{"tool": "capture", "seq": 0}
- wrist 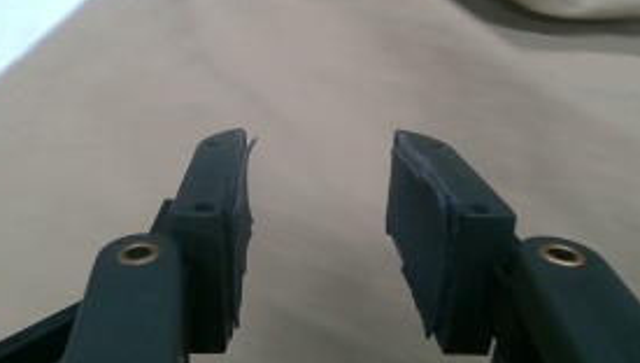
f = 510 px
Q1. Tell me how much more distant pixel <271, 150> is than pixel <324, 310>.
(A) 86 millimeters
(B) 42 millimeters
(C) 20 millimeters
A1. B

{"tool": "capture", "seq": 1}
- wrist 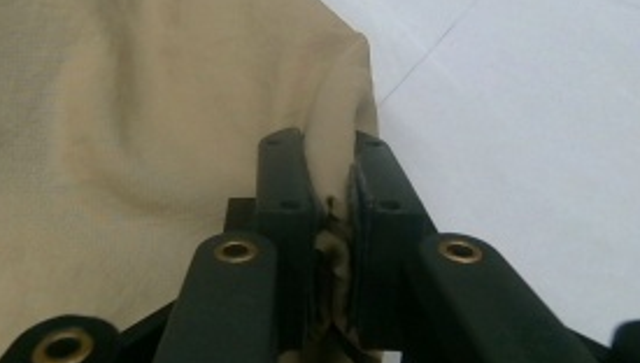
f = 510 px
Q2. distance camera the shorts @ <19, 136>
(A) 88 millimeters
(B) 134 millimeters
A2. B

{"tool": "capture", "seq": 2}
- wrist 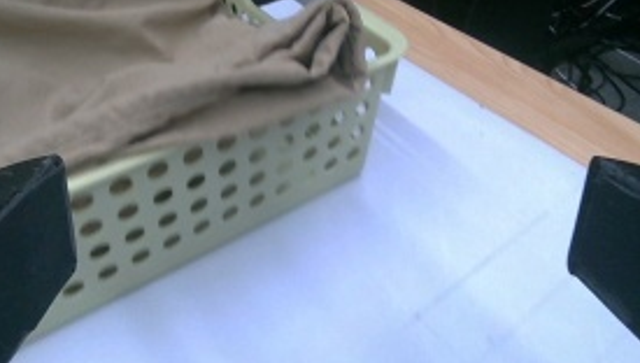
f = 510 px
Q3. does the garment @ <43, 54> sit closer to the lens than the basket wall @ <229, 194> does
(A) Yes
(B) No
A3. B

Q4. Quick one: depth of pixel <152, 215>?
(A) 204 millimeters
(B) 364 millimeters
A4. A

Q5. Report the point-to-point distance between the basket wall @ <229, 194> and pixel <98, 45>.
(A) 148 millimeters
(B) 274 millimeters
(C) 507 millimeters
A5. A

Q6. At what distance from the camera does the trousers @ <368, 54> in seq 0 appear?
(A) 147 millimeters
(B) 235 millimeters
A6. B

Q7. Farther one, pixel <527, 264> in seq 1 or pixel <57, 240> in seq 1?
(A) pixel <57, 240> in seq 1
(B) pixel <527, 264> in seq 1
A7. B

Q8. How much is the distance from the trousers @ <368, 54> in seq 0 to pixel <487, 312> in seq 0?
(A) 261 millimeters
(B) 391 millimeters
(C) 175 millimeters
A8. C

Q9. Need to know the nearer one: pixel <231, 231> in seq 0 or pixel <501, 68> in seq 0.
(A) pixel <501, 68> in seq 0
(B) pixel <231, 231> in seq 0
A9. B

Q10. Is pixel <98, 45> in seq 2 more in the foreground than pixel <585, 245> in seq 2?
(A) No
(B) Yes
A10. A

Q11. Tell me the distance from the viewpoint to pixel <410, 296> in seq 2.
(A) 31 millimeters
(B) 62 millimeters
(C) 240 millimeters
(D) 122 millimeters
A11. C

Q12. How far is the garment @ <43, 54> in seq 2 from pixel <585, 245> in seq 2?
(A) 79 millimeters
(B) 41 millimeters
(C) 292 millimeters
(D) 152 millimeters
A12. C

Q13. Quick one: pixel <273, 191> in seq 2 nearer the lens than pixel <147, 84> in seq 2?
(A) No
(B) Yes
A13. A

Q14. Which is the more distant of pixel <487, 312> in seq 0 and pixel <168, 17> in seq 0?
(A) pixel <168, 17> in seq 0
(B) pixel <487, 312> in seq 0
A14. A

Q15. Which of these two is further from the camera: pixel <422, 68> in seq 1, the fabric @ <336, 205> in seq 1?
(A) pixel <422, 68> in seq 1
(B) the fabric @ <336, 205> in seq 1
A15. A

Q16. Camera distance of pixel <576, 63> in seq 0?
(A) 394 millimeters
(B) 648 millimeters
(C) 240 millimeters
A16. C

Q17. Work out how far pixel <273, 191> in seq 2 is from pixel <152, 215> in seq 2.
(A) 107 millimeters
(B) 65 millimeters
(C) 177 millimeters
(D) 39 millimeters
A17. B

